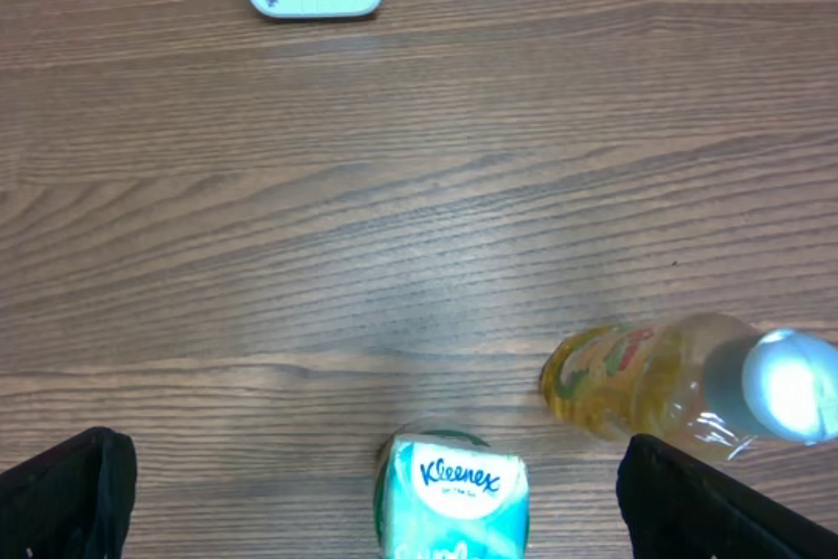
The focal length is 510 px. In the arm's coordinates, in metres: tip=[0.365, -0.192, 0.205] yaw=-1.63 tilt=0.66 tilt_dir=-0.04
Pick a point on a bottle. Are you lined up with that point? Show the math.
Bottle: at (700, 381)
Spot straight below the gripper: (370, 409)
Gap right in the image: about 0.107 m
Gap up in the image: about 0.016 m
Image right, in the arm's axes = (cos(yaw), sin(yaw)) = (cos(-1.63), sin(-1.63)) = (-0.059, -0.998)
Image up, in the arm's axes = (-sin(yaw), cos(yaw)) = (0.998, -0.059)
Move = gap right * image right + gap up * image up = 0.107 * (-0.059, -0.998) + 0.016 * (0.998, -0.059) = (0.010, -0.108) m
Target = tip + move = (0.365, -0.192) + (0.010, -0.108) = (0.375, -0.300) m
Distance to move = sqrt(0.010^2 + (-0.108)^2) = 0.108 m
Lined up (within 0.02 m)? 0.108 >= 0.02, so no
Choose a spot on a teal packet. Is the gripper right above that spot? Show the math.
Teal packet: at (452, 491)
Spot straight below the gripper: (370, 409)
Gap right in the image: about 0.031 m
Gap up in the image: about -0.024 m
Image right, in the arm's axes = (cos(yaw), sin(yaw)) = (cos(-1.63), sin(-1.63)) = (-0.059, -0.998)
Image up, in the arm's axes = (-sin(yaw), cos(yaw)) = (0.998, -0.059)
Move = gap right * image right + gap up * image up = 0.031 * (-0.059, -0.998) + (-0.024) * (0.998, -0.059) = (-0.026, -0.030) m
Target = tip + move = (0.365, -0.192) + (-0.026, -0.030) = (0.339, -0.222) m
Distance to move = sqrt((-0.026)^2 + (-0.030)^2) = 0.040 m
Lined up (within 0.02 m)? 0.040 >= 0.02, so no
